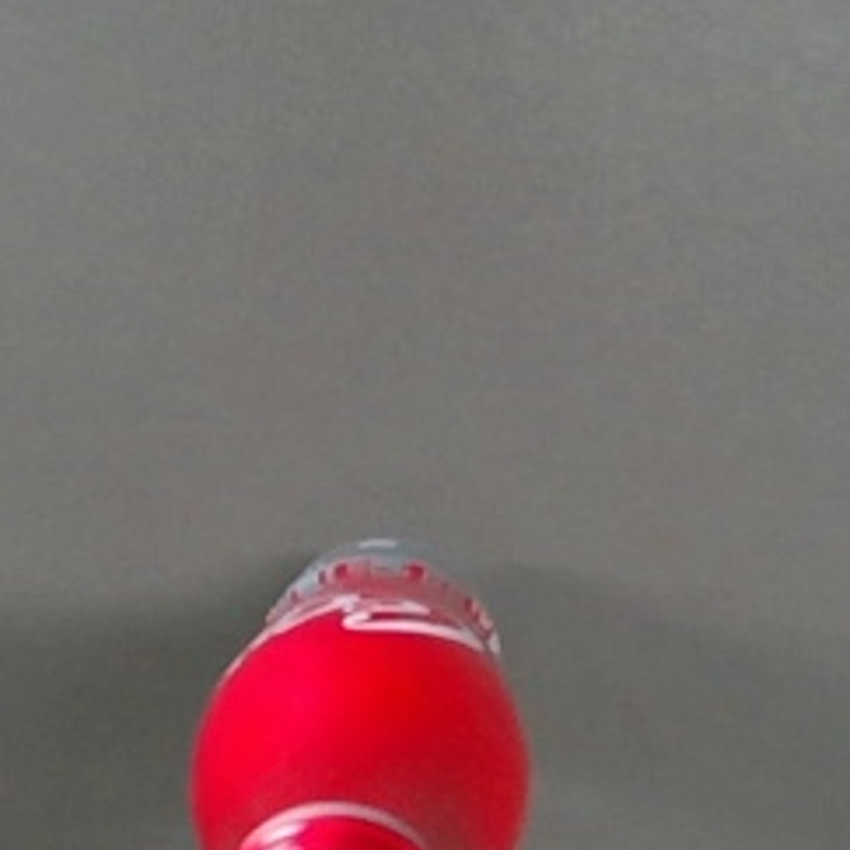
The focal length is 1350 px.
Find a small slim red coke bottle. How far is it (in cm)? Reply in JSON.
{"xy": [362, 757], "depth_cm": 17.3}
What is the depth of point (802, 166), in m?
0.337
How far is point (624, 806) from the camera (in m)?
0.357
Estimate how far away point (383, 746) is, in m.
0.176
